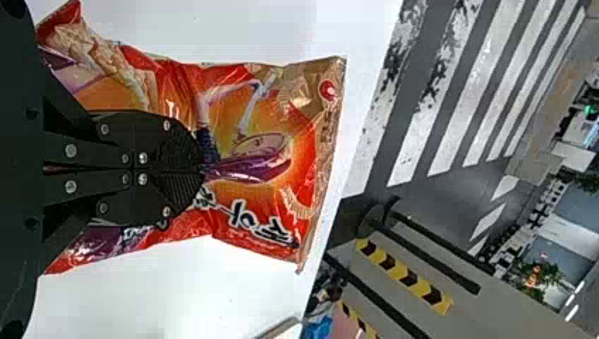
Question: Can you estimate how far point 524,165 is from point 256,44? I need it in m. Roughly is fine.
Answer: Around 6.4 m.

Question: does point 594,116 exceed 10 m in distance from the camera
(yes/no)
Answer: No.

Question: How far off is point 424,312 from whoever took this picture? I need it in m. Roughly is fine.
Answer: Around 2.1 m.

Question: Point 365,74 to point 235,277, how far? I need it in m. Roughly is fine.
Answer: Around 0.4 m.

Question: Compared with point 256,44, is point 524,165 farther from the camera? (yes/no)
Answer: Yes.

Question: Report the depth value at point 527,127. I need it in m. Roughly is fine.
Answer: Around 5.2 m.

